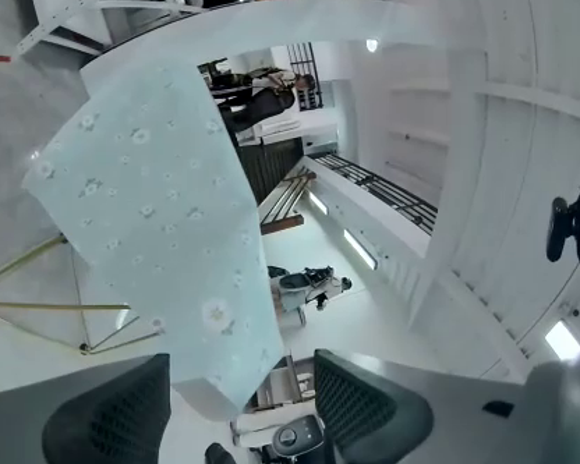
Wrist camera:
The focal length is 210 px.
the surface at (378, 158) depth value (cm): 806
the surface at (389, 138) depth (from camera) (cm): 749
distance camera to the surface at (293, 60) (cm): 596
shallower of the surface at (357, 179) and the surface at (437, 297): surface at (437, 297)
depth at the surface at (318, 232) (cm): 549
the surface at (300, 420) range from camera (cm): 146
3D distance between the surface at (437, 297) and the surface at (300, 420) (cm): 236
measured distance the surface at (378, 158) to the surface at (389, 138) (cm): 85
